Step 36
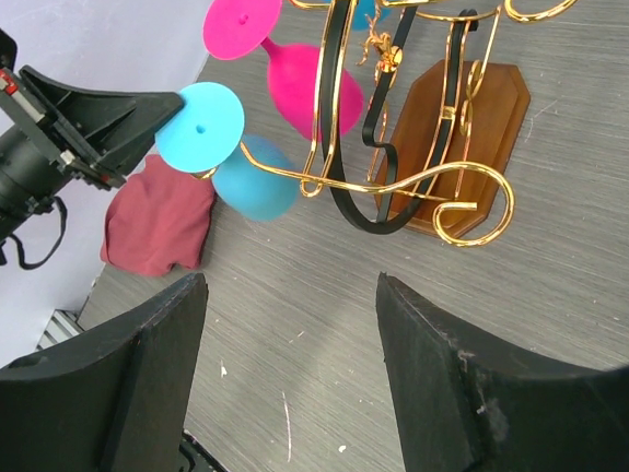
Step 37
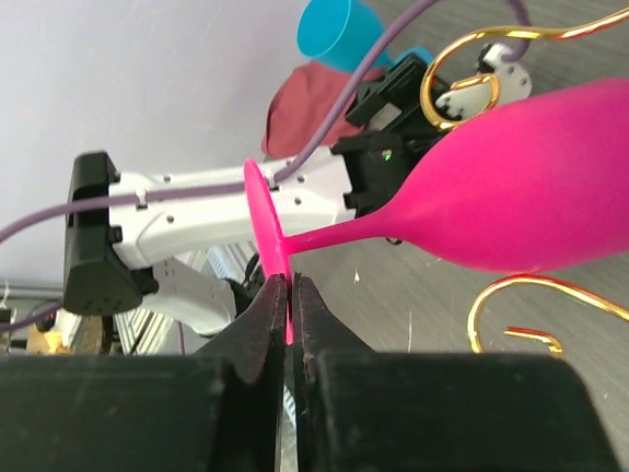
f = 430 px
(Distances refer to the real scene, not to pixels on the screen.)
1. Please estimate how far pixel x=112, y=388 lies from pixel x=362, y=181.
The distance is about 30.9 centimetres.
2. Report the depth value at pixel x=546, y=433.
Its depth is about 3.2 centimetres.
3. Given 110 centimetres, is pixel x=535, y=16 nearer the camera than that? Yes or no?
Yes
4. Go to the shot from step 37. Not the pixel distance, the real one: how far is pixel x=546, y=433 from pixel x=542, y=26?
Approximately 54.0 centimetres.
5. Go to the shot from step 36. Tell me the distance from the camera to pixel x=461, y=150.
I'd say 49.4 centimetres.
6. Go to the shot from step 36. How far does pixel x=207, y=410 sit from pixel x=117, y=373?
About 55.9 centimetres apart.
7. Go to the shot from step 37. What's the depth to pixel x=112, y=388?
3.2 centimetres or so.
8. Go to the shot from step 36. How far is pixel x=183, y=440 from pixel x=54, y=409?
Somewhere around 60.3 centimetres.
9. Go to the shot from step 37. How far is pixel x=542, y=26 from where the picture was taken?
Close to 46.1 centimetres.
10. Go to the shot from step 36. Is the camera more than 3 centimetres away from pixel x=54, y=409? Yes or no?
Yes
